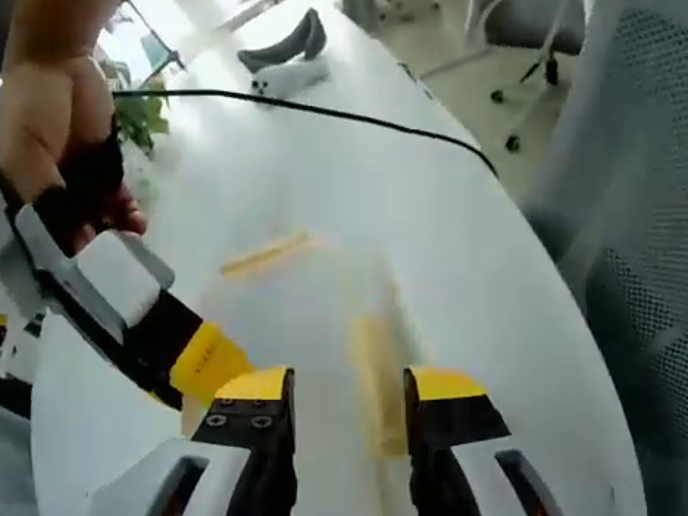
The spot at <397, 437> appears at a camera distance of 164 millimetres.
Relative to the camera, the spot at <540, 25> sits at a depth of 613 millimetres.
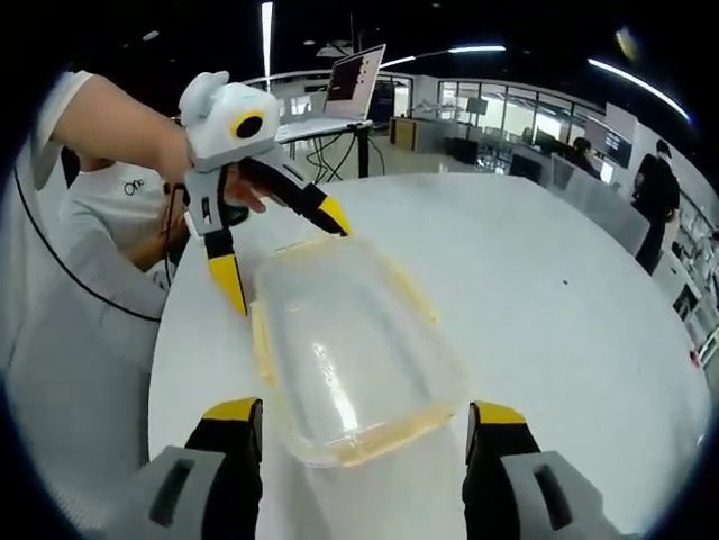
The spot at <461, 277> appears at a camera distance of 292 millimetres.
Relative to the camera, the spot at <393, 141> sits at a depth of 4376 millimetres.
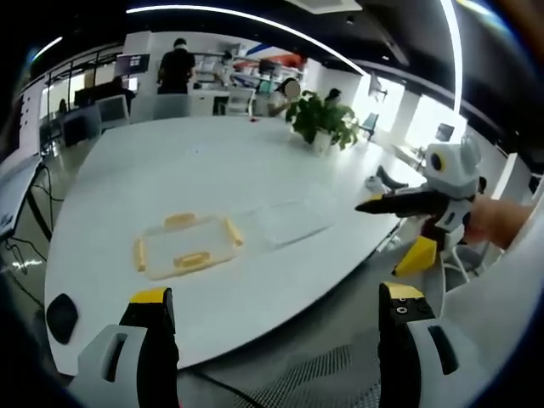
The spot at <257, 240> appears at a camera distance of 349 millimetres.
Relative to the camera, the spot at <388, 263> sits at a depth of 300 millimetres.
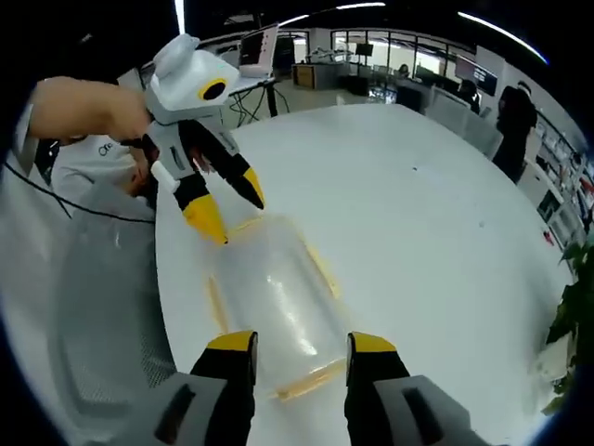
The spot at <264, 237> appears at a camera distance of 298 millimetres.
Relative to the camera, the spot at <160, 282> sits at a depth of 255 millimetres.
